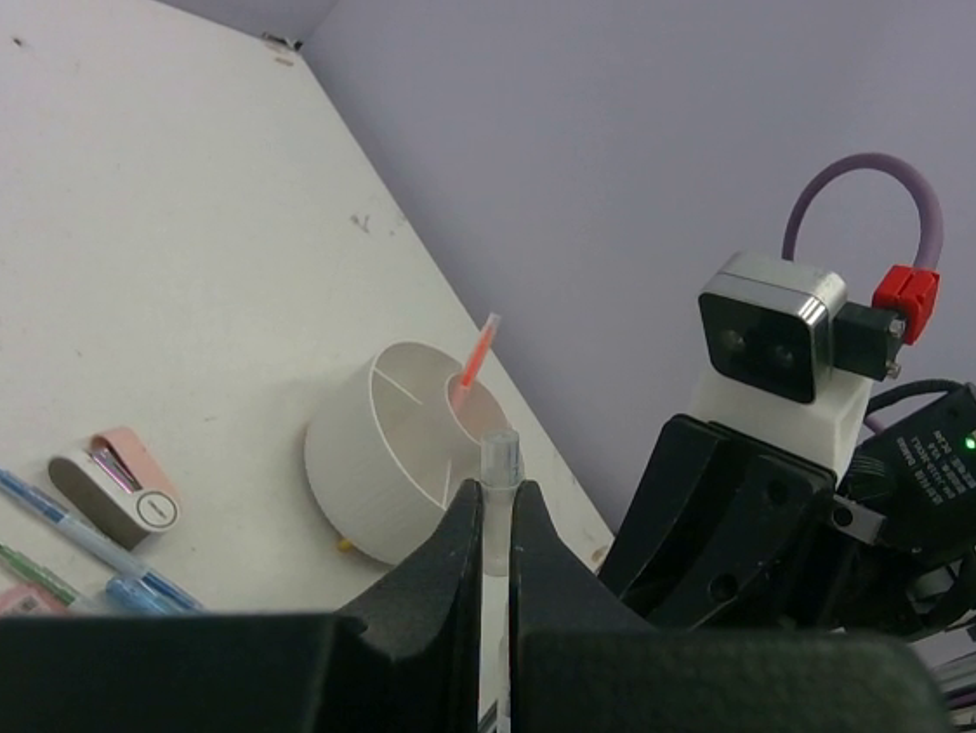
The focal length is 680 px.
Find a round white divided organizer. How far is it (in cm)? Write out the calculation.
Pixel: (389, 452)
Edges: (330, 521), (460, 371)
Size in the image = sqrt((460 - 330)**2 + (521 - 371)**2) = 198 px
True size ~ 13.2 cm
Depth = focal length * true size / size in the image = 680 * 13.2 / 198 = 45.3 cm
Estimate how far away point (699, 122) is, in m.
0.70
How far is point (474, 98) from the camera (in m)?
0.79
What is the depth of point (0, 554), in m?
0.31
